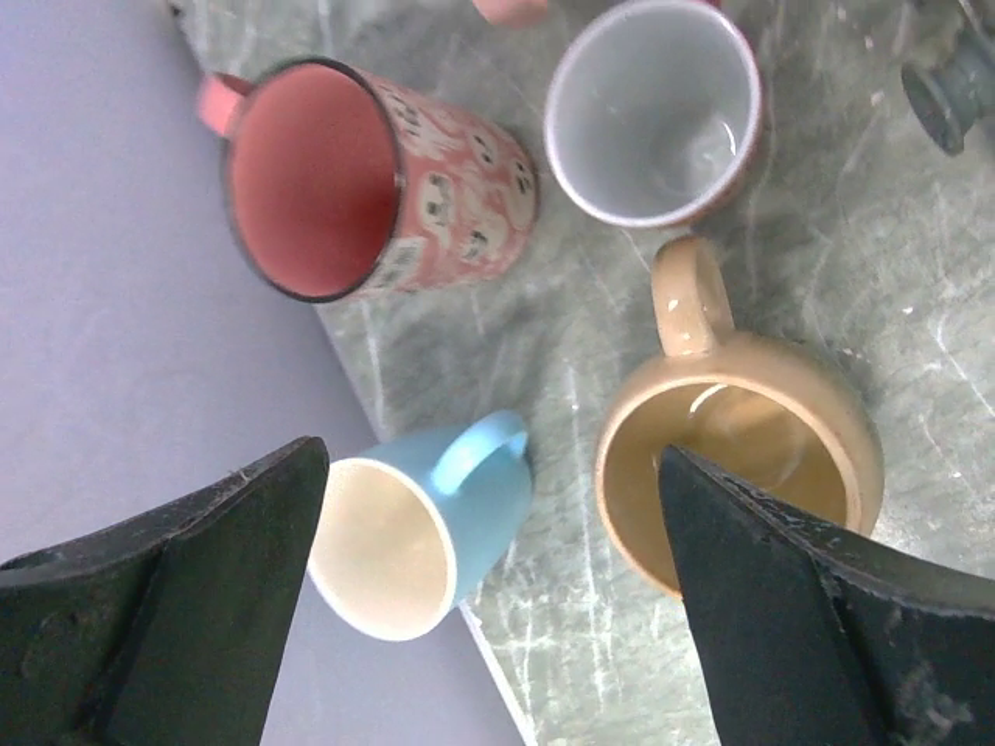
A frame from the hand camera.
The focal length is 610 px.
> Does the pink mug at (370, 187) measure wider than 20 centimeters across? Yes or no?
No.
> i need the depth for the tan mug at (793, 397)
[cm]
18.7 centimeters.
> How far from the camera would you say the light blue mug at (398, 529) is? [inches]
12.3 inches.
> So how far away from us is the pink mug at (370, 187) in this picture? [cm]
30.0 centimeters.
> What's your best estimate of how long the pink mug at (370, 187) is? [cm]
13.3 centimeters.
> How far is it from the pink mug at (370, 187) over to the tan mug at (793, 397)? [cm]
21.5 centimeters.
